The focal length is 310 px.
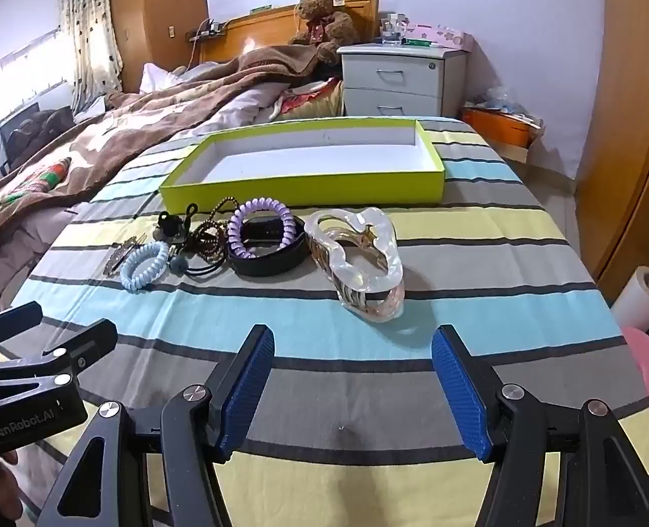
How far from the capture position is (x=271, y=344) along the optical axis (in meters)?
0.114

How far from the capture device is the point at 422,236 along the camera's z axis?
0.771 feet

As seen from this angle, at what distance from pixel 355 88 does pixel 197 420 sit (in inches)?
47.12

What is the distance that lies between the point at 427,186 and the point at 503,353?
0.520 ft

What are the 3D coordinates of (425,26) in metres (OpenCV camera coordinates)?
(0.406, -1.006, 0.983)

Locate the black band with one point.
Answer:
[267,257]

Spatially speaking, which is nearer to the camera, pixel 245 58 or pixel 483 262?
pixel 483 262

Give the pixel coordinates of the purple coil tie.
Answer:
(262, 224)

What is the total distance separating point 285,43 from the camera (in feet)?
4.835

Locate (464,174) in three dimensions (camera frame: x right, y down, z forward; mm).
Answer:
(152, -97, 304)

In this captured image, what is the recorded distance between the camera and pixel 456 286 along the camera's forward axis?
7.63 inches

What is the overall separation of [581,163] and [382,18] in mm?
1167

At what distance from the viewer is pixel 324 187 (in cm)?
26.3

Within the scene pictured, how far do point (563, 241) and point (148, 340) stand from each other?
0.337 meters

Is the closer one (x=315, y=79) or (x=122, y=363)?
(x=122, y=363)

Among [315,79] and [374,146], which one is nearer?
[374,146]

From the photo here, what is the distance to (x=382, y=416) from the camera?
0.456 ft

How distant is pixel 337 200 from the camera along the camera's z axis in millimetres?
273

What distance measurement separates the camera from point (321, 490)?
0.374 feet
